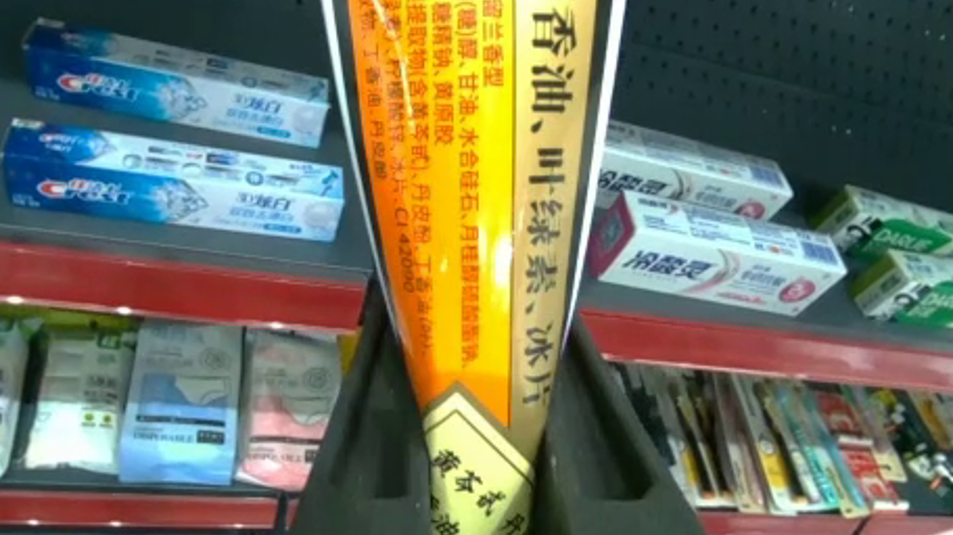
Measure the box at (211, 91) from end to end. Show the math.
Actual size: about 19.7 cm
Endpoints: (27, 55), (324, 114)
Size in pixels = sqrt((324 - 27)^2 + (114 - 55)^2) = 303 px
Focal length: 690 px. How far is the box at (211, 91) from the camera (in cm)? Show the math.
Distance from the camera = focal length * actual size / size in pixels = 690 * 19.7 / 303 = 44.9 cm
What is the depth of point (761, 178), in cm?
58.0
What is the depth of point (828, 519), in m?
1.002
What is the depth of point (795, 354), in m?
0.574
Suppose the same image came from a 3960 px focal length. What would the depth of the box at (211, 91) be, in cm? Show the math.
Distance from the camera = focal length * actual size / size in pixels = 3960 * 19.7 / 303 = 257.5 cm
